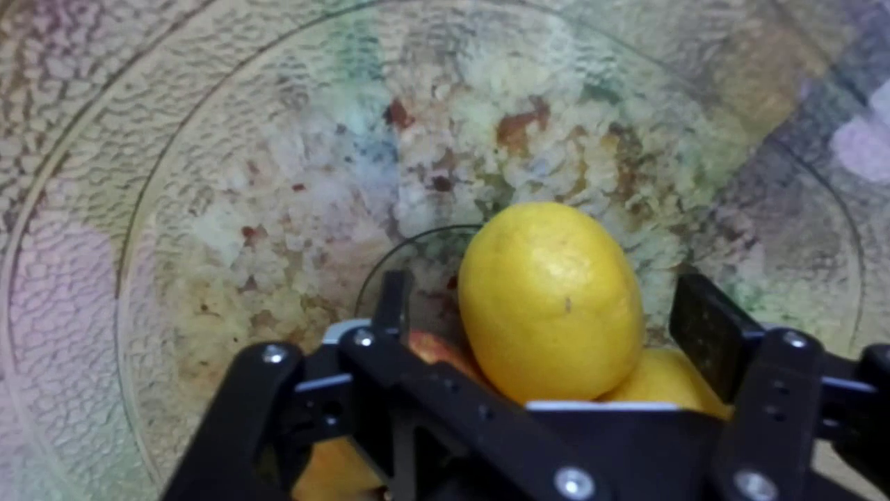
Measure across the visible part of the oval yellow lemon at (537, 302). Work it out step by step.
True size ≈ 5.8 cm
Opposite edges: (458, 307), (640, 296)
Size in the image = sqrt((640 - 458)^2 + (307 - 296)^2) = 182 px
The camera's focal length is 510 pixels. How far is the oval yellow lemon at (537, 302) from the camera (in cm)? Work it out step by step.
Distance from the camera = focal length * true size / size in the image = 510 * 5.8 / 182 = 16.3 cm
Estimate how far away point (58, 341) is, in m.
0.207
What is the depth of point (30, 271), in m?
0.196
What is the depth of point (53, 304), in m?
0.200
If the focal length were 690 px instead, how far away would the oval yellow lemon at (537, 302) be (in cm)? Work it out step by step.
Distance from the camera = focal length * true size / size in the image = 690 * 5.8 / 182 = 22.0 cm
